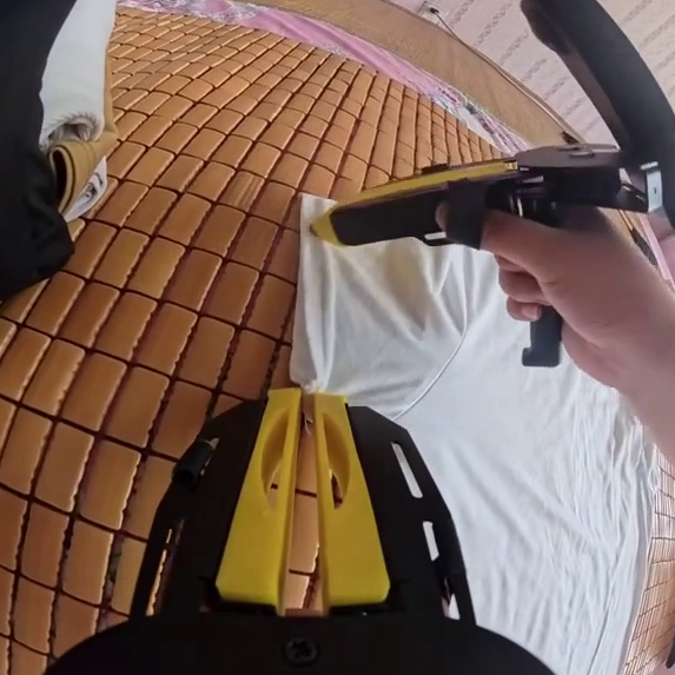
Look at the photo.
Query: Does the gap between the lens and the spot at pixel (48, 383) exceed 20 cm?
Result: no
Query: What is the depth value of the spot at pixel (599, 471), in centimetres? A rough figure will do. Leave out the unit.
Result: 28
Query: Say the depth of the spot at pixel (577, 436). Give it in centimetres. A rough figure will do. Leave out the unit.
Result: 28
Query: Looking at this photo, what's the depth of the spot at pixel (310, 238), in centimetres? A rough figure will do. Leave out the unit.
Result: 22
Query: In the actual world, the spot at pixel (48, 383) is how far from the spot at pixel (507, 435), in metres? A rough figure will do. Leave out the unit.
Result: 0.30
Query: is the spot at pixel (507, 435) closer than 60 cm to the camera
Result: yes
